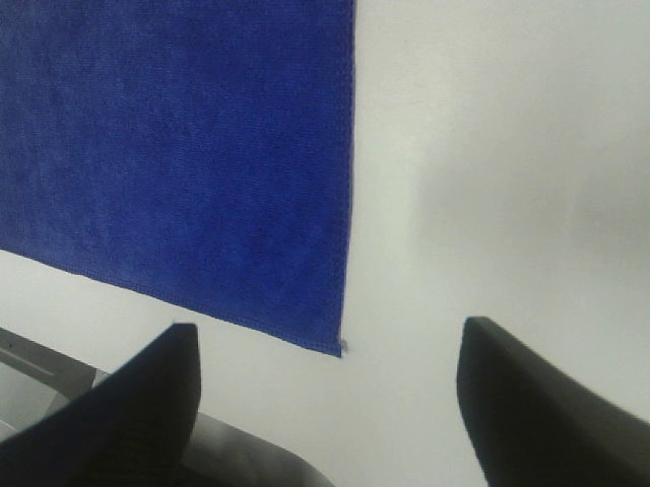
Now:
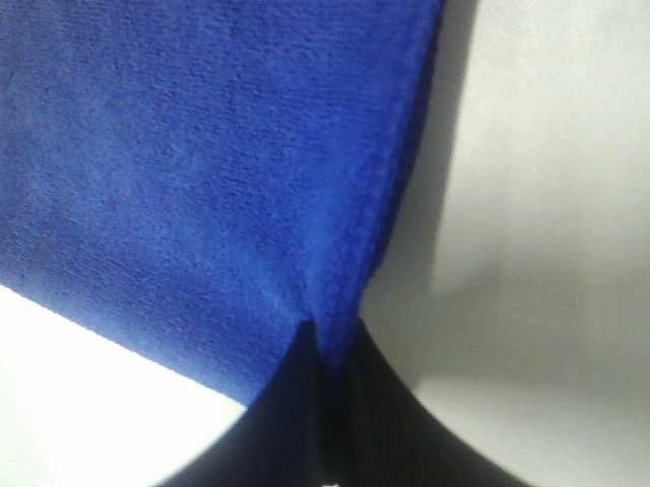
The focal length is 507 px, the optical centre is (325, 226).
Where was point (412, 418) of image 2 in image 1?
on the gripper
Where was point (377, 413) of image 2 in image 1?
on the gripper
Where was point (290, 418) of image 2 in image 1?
on the gripper
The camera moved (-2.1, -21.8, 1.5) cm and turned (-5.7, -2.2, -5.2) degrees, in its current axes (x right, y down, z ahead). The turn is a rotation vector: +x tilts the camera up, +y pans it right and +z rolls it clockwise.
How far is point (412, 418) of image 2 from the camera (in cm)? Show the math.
Same point in image 1: it moves with the camera, so can't triangulate
Depth by eye ≈ 7.7 cm
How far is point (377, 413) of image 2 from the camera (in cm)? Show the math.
Same point in image 1: it moves with the camera, so can't triangulate
Depth by eye ≈ 7.9 cm
